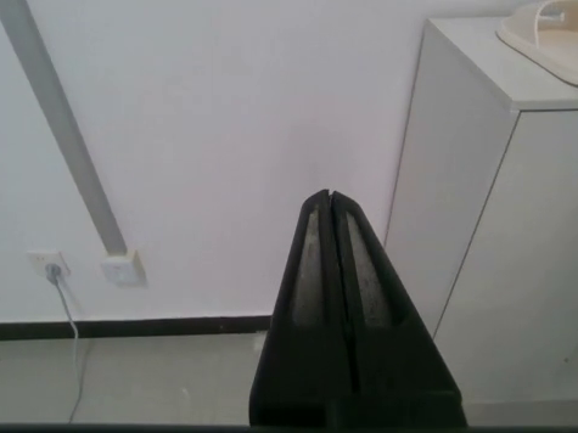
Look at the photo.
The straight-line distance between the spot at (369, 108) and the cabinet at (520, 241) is 10.9 inches.
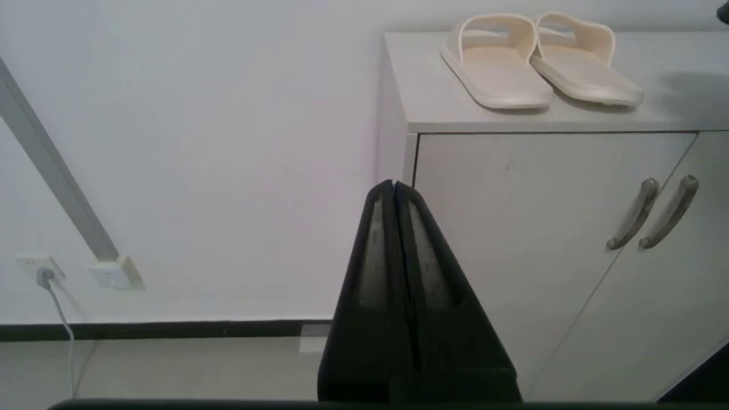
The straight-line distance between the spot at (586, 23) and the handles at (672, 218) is 7.7 inches.
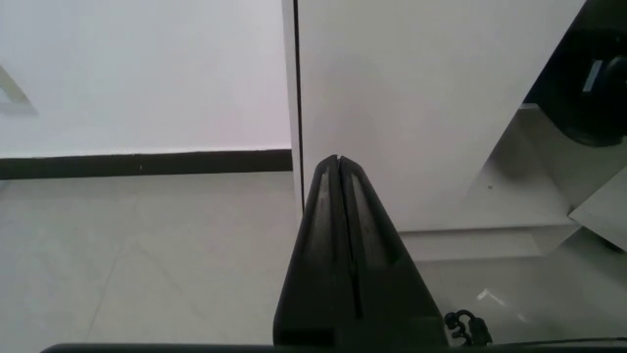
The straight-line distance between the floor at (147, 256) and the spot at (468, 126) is 21.7 inches.
